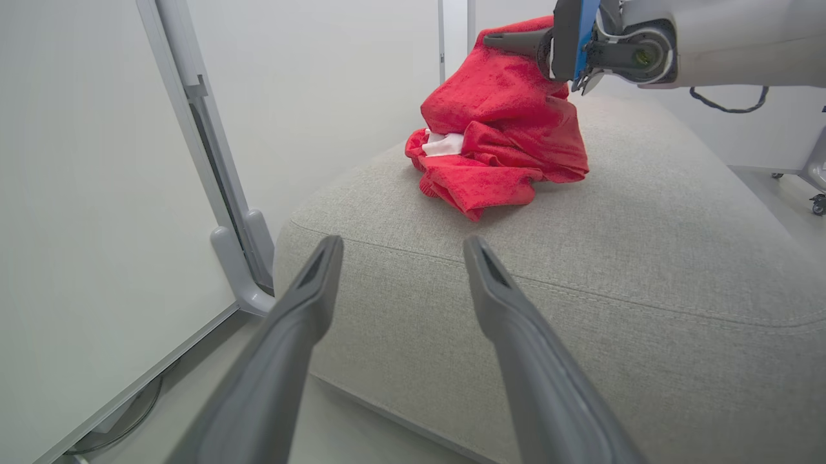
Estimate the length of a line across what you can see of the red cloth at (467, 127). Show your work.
Actual span ~ 17.7 cm
Opposite edges: (406, 143), (570, 103)
Apparent span = sqrt((570 - 406)**2 + (143 - 103)**2) = 169 px
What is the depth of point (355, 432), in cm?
48.1
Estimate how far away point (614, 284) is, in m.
0.231
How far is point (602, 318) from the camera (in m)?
0.226
